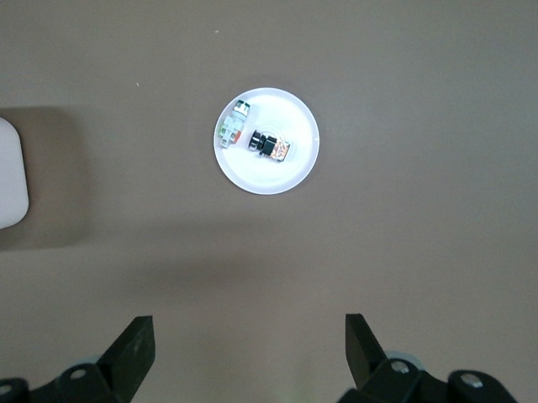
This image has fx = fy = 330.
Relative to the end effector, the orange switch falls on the right.
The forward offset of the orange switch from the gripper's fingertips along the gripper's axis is 16.2 inches.
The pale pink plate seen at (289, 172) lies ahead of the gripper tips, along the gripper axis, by 17.1 inches.
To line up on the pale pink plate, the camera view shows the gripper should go up.
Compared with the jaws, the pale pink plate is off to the right.
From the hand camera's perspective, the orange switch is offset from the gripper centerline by 4.4 inches up.
